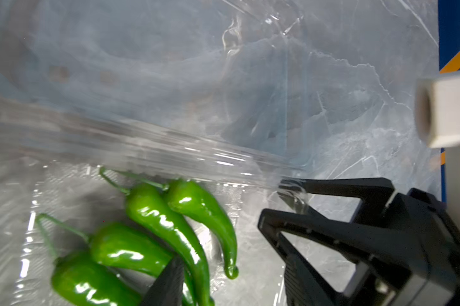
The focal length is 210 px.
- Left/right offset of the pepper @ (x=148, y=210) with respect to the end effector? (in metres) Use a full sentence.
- To be in line with the pepper @ (x=148, y=210), the fingertips should slide 0.055 metres left.
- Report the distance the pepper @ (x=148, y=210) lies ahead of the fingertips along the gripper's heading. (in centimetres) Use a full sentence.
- In the gripper's forward direction, the gap from the tips to the pepper @ (x=148, y=210) measures 4.0 centimetres.
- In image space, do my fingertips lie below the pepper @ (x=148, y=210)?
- Yes.
